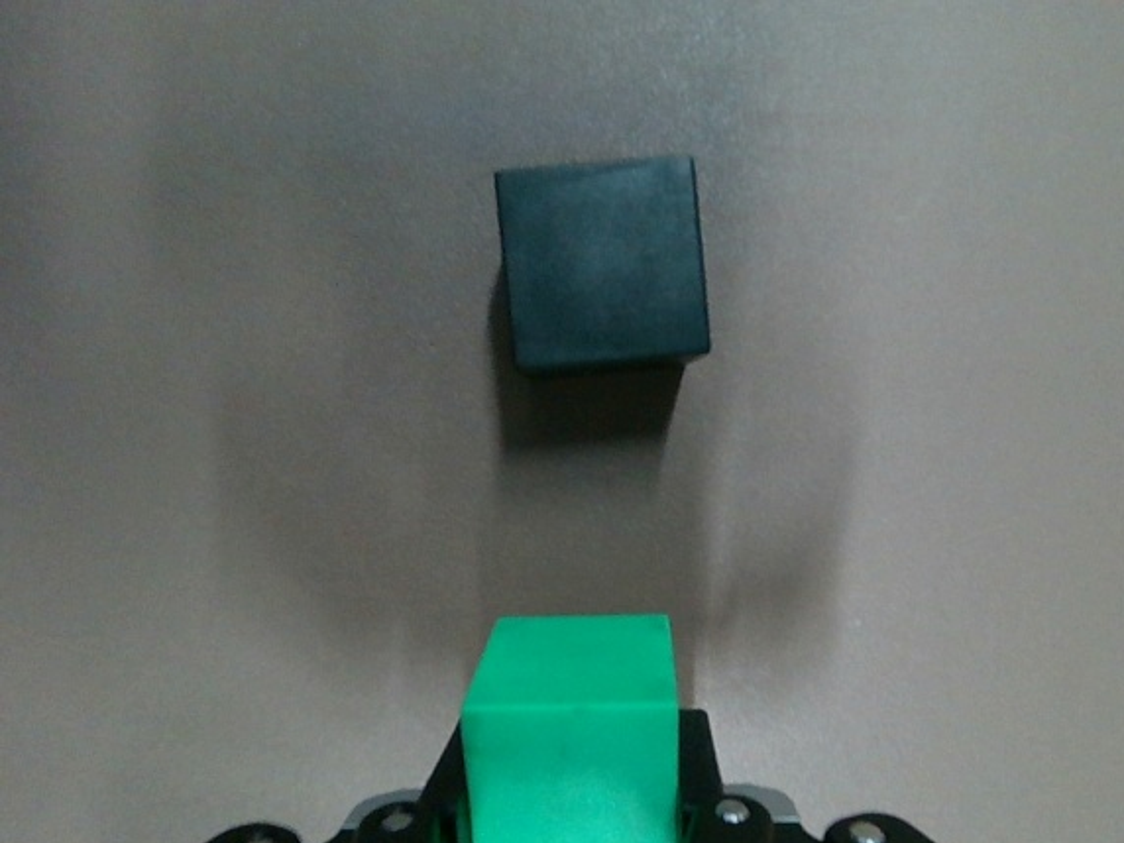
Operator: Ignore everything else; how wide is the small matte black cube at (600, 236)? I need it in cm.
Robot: 3.3 centimeters, roughly.
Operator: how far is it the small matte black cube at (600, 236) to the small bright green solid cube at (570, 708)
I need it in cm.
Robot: approx 7.8 centimeters
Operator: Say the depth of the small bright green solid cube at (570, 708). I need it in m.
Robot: About 0.119 meters.
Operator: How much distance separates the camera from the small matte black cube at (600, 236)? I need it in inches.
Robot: Approximately 5.1 inches.
